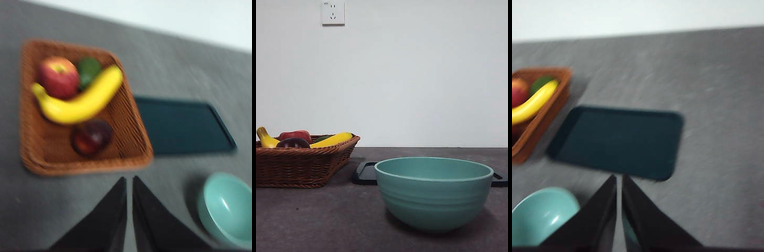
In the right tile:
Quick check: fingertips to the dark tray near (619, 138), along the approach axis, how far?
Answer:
0.335 m ahead.
